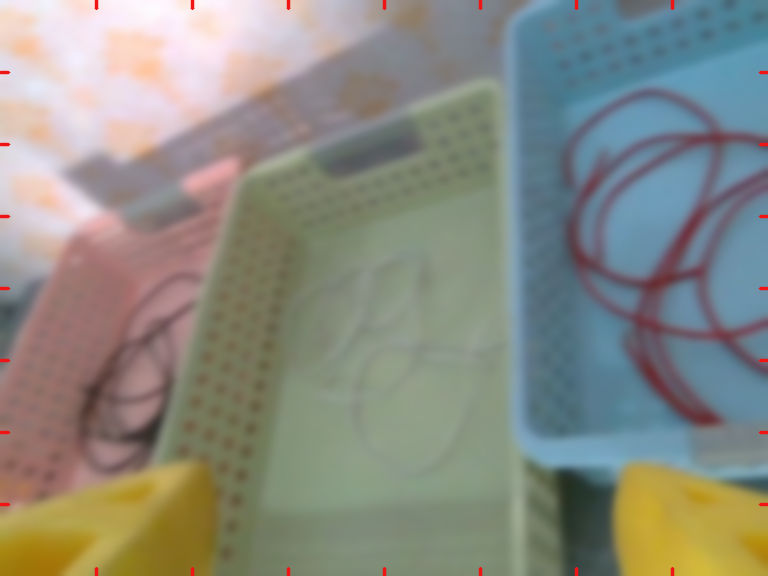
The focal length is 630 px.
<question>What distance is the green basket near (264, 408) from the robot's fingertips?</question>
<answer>34.3 cm</answer>
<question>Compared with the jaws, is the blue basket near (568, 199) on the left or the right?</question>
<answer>Right</answer>
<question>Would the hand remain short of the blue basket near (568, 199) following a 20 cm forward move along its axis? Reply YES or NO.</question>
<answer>YES</answer>
